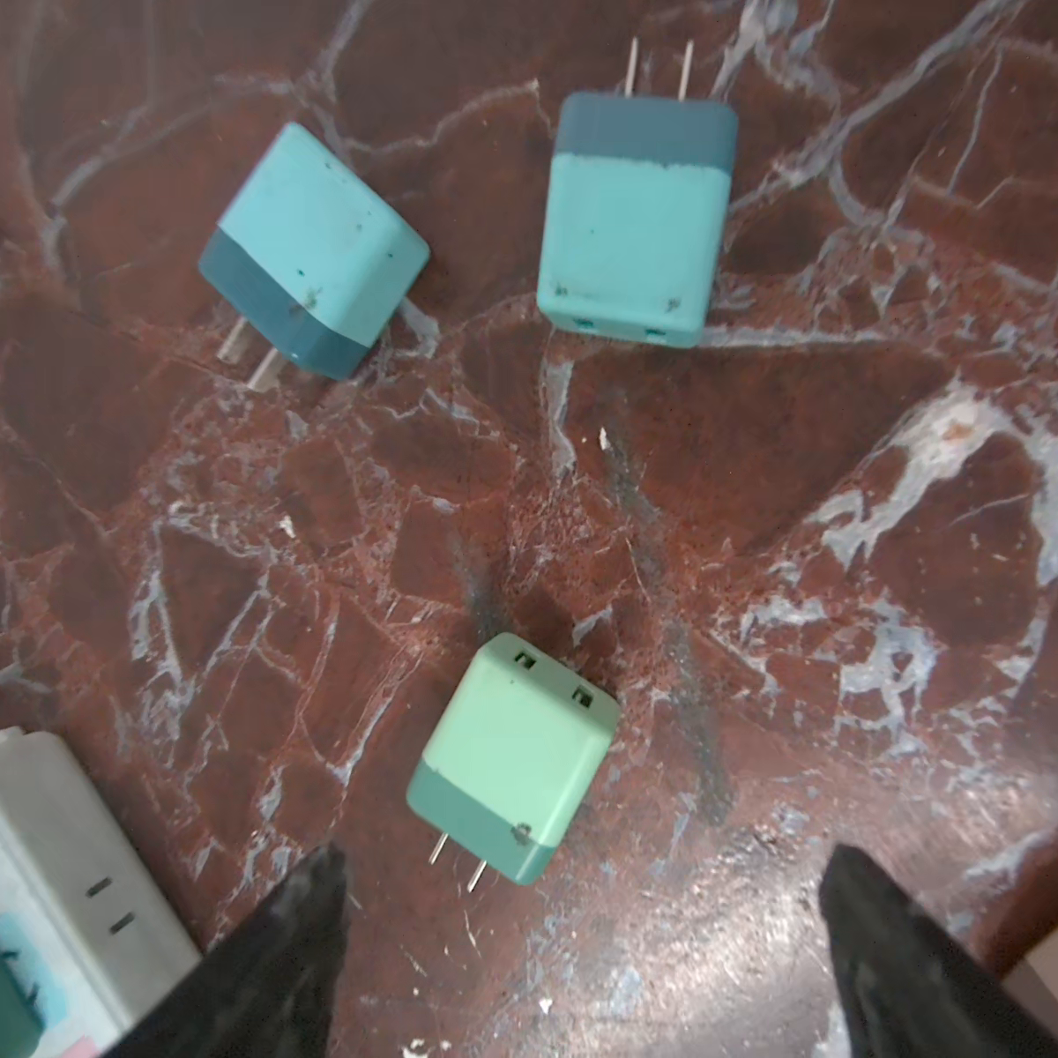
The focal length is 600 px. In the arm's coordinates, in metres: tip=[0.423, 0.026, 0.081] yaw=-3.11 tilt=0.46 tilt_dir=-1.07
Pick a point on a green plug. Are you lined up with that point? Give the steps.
Green plug: at (513, 760)
Going straight down, the gripper lands at: (625, 720)
Offset right in the picture ≈ -0.027 m
Offset up in the picture ≈ -0.007 m
Picture right, in the arm's axes = (cos(yaw), sin(yaw)) = (cos(-3.11), sin(-3.11)) = (-1.000, -0.032)
Picture up, in the arm's axes = (-sin(yaw), cos(yaw)) = (0.032, -1.000)
Move = offset right × picture right + offset up × picture up = -0.027 × (-1.000, -0.032) + (-0.007) × (0.032, -1.000) = (0.027, 0.008) m
Goal = tip + move = (0.423, 0.026) + (0.027, 0.008) = (0.450, 0.034) m
Distance to move = √(0.027² + 0.008²) = 0.028 m
Lined up (within 0.02 m)? 0.028 ≥ 0.02, so no
